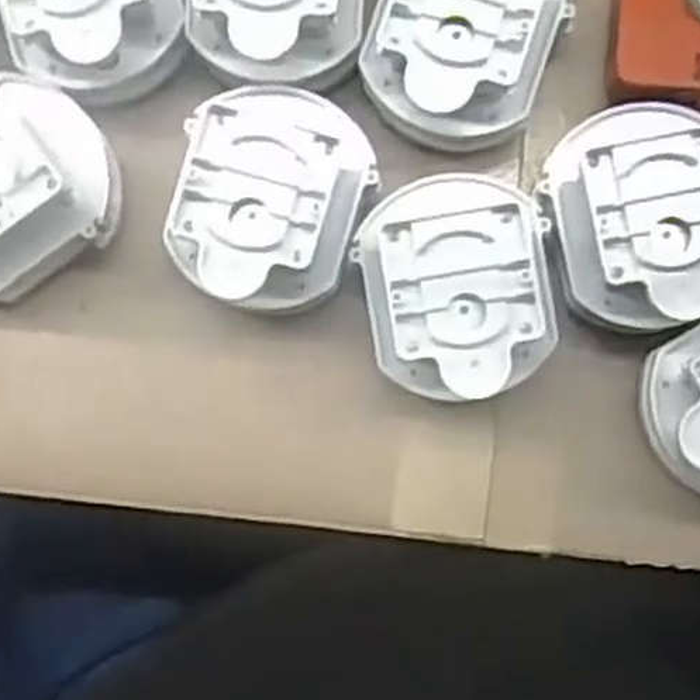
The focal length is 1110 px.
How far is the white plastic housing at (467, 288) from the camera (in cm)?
35.1
